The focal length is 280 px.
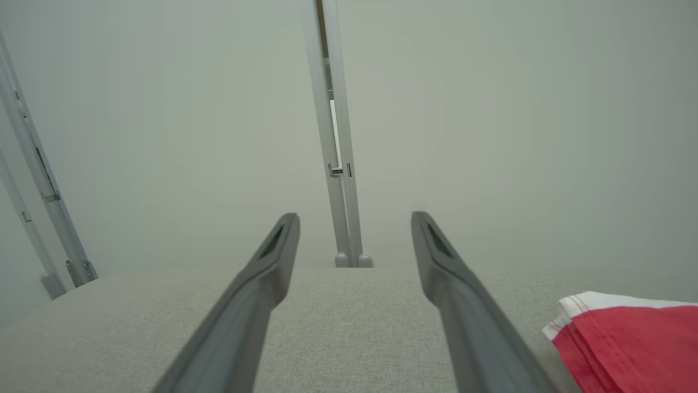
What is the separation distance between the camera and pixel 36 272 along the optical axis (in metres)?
0.883

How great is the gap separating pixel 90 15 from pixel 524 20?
1095mm

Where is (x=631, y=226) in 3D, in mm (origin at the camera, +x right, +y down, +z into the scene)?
(664, 71, 645)

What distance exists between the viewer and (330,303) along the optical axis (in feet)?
1.302

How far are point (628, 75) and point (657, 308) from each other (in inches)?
22.74

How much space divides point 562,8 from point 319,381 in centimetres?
77.5

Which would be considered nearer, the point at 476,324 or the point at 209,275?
the point at 476,324

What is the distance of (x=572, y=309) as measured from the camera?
0.234 meters

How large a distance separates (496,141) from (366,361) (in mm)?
560

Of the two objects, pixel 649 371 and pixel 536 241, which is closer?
pixel 649 371

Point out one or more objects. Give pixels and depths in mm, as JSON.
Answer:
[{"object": "garment", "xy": [639, 348], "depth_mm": 196}]

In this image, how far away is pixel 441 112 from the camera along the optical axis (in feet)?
2.130

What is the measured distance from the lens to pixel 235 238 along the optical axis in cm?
87.1

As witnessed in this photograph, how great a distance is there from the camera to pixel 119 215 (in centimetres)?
92.9

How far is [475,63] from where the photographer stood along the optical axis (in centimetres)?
60.8

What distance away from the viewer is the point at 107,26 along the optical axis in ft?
2.412

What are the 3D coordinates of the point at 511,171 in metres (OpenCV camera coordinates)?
(0.379, -0.057, 0.660)

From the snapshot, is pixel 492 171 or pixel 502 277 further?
pixel 492 171
